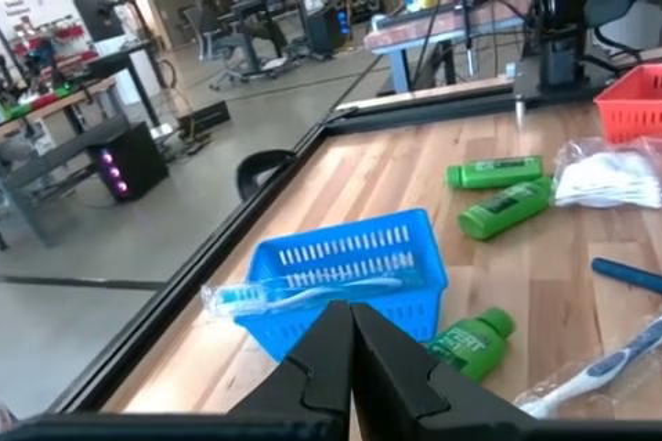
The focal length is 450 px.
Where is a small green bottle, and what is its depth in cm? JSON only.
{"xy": [469, 346], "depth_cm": 28.8}
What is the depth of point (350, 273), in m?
0.408
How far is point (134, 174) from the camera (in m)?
3.415
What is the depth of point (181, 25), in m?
4.922
